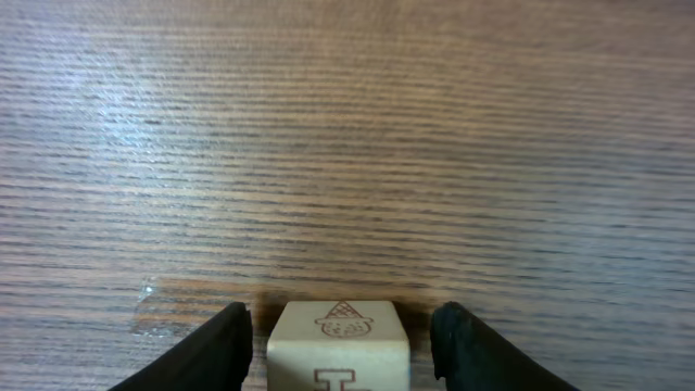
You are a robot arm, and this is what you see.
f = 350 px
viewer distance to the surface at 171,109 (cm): 10.3
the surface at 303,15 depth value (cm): 10.3
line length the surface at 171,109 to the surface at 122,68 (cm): 1.9
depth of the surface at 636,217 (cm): 10.4
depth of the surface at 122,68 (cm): 10.3
